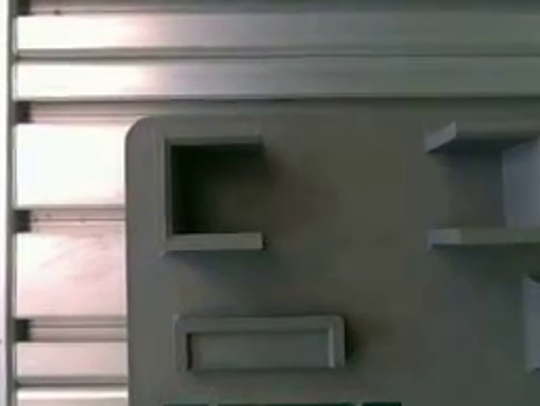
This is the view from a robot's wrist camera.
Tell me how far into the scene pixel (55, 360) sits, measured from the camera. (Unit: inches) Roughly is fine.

12 inches

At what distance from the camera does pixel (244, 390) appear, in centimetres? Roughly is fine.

29 centimetres

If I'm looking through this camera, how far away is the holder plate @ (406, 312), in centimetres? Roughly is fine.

30 centimetres

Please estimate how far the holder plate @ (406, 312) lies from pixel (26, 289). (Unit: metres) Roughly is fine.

0.14 metres

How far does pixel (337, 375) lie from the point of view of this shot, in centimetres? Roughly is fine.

30 centimetres

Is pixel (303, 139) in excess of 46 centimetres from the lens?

No

